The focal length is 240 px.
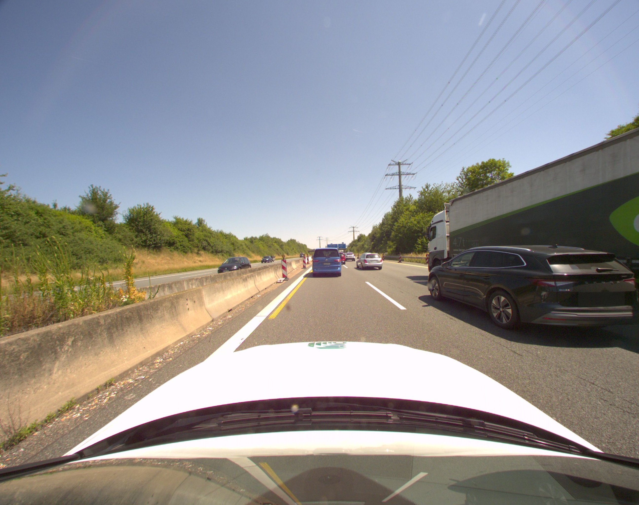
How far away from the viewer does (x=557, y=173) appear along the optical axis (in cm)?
644

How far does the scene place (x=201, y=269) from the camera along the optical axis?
1518 inches

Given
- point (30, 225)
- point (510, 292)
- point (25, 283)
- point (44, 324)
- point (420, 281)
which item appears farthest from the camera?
point (30, 225)

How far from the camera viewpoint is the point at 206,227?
7052 centimetres

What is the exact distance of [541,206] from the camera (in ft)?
22.7

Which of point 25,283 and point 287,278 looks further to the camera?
point 287,278

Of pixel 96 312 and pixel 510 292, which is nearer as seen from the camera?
pixel 96 312

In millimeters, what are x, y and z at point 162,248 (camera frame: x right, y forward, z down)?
(-28386, 42007, -424)

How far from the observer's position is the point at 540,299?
3.94m

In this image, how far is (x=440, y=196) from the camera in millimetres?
45549

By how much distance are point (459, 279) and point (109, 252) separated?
36249 mm

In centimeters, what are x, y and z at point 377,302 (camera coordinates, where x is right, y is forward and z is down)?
(159, 711, 151)

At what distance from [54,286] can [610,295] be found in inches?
323

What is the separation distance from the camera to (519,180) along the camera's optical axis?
767cm

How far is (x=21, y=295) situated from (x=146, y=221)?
41908 mm

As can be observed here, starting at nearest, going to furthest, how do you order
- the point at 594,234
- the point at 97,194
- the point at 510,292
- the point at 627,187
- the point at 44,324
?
the point at 44,324 < the point at 510,292 < the point at 627,187 < the point at 594,234 < the point at 97,194

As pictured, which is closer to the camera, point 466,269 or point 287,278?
point 466,269

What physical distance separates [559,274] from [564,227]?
12.3 ft

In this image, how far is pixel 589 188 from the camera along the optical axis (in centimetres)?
566

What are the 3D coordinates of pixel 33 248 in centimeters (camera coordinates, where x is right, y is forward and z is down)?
(-2553, 2099, -18)

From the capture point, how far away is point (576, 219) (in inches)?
235

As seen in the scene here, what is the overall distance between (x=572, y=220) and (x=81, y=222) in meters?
41.0

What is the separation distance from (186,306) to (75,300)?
1.77m
